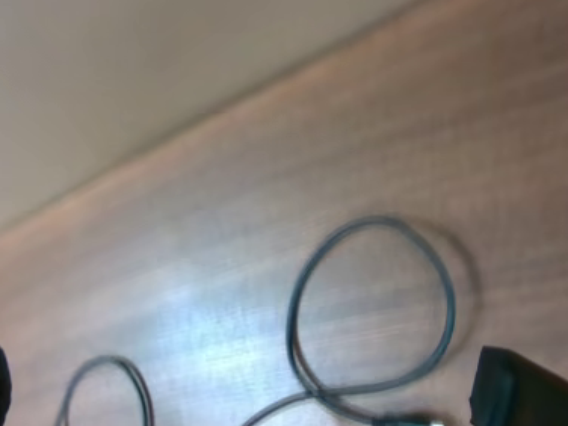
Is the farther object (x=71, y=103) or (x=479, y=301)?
(x=71, y=103)

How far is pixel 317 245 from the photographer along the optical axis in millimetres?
424

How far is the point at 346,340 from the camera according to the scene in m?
0.398

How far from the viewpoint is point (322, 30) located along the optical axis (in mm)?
427

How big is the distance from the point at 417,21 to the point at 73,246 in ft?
1.519

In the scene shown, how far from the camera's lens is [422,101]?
39.9cm

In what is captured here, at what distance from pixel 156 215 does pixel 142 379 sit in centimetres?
17.1

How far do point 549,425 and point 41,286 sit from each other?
2.107ft

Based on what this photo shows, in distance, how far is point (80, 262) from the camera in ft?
1.905

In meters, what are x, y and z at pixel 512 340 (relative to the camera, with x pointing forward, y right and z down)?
(0.340, 0.151, 0.084)

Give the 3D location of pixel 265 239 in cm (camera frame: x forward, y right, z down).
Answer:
(45.3, -1.8, 2.4)

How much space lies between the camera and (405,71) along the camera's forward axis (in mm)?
411

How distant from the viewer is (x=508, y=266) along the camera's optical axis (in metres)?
0.349

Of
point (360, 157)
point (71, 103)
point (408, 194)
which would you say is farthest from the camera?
point (71, 103)

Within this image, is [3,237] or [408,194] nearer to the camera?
[408,194]

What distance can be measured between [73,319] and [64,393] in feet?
0.272

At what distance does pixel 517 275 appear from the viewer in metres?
0.345

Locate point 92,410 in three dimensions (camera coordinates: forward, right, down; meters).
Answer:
(0.526, -0.208, 0.214)

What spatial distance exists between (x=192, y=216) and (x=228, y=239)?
2.15 inches

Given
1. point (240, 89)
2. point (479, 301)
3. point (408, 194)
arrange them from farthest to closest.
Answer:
point (240, 89), point (408, 194), point (479, 301)

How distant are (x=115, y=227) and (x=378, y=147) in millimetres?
319

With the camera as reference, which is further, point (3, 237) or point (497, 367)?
point (3, 237)

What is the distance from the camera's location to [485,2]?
387mm
